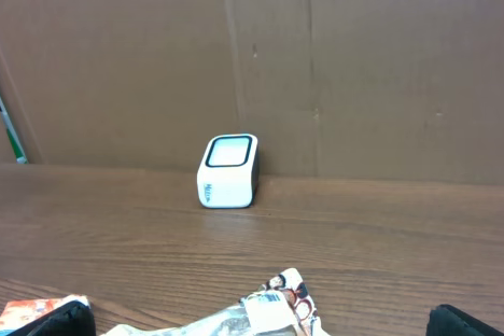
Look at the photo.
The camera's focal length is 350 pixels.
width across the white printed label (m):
0.04
